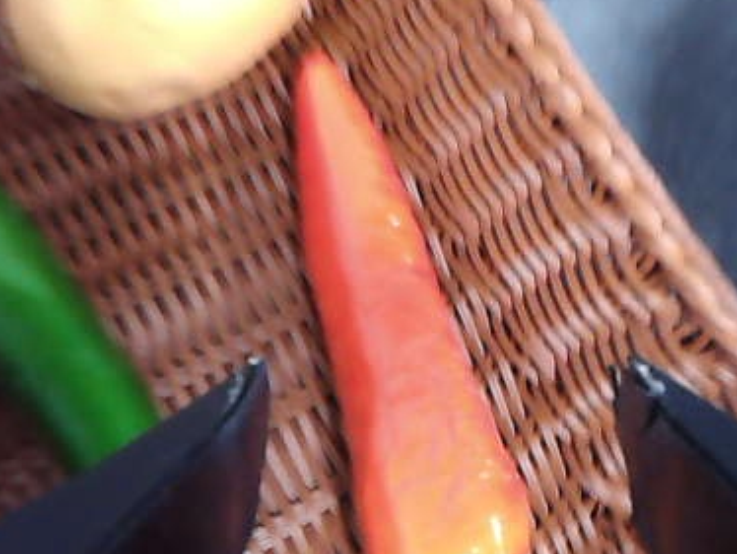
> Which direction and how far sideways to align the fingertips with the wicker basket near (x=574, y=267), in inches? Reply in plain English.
The left/right displacement of the wicker basket near (x=574, y=267) relative to the tool tip is 1.3 inches to the right.
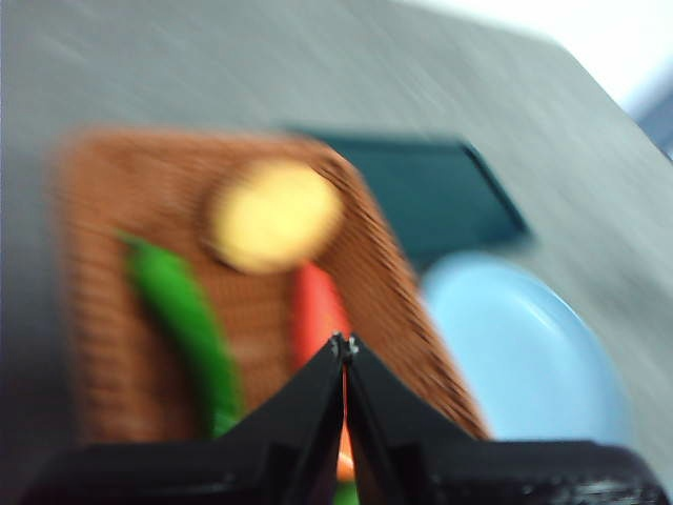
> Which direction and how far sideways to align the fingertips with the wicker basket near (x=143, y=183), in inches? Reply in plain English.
The left/right displacement of the wicker basket near (x=143, y=183) relative to the tool tip is 5.0 inches to the left.
